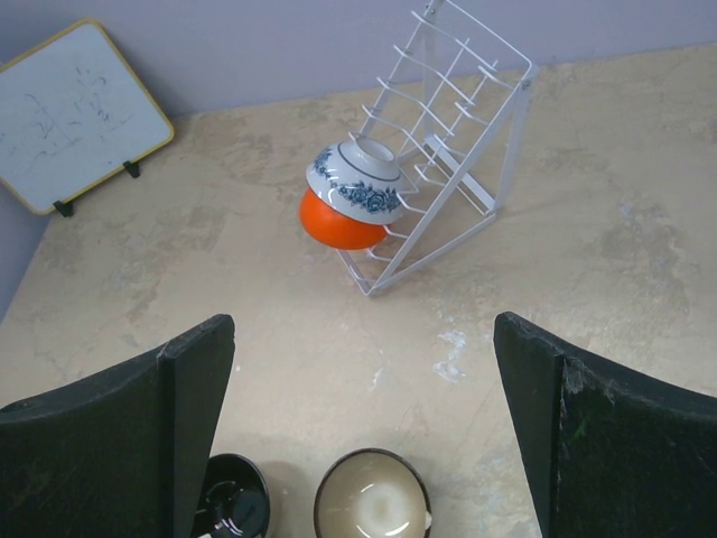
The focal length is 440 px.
**Is the dish rack at (443,168) or is the orange bowl at (336,222) the farther one from the camera?**
the dish rack

**which one closer to camera, the blue-patterned bowl at (356,179) or the surface at (315,104)?**
the blue-patterned bowl at (356,179)

**Give an estimate of the distance between the dish rack at (443,168) and the blue-patterned bowl at (356,179).**
20.4 centimetres

**Looking at this photo, is the surface at (132,371) or the surface at (523,144) farther from where the picture was taken?**
the surface at (523,144)

**Work out how far the surface at (22,408) is from the camera's viewpoint.**
7.6 centimetres

